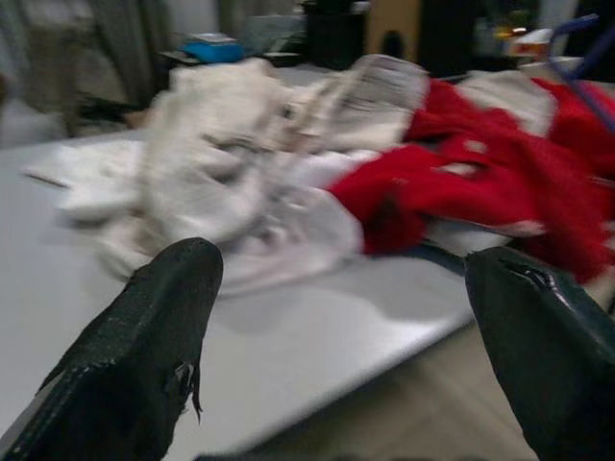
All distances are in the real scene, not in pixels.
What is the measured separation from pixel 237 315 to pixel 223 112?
173 mm

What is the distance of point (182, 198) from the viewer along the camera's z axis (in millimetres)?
271

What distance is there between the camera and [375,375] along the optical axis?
0.217m

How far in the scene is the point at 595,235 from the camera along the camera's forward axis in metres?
0.293

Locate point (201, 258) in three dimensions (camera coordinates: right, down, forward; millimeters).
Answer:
(-25, 6, 90)

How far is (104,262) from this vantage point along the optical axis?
1.116 ft

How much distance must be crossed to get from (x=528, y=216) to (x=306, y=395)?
219mm

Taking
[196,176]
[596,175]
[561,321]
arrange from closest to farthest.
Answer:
[561,321]
[196,176]
[596,175]

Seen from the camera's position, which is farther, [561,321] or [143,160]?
[143,160]

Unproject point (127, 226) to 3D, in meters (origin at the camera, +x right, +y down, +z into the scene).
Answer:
(-0.177, -0.006, 0.376)

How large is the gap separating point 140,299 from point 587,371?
0.241 feet

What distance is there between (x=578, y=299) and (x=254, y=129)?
29.8 cm

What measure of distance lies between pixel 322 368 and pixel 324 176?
0.179 meters

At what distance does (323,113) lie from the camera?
0.392 m

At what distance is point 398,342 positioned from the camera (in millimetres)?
238

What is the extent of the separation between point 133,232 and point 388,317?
0.241 meters

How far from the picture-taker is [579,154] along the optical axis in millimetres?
416

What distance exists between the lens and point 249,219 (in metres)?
0.294

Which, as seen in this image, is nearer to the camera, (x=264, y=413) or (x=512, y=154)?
(x=264, y=413)

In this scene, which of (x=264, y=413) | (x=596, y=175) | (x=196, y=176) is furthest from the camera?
(x=596, y=175)

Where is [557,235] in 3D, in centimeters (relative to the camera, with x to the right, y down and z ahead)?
(19.0, 0.2, 29.7)

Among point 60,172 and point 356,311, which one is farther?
point 60,172

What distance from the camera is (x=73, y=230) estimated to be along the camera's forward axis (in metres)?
0.392
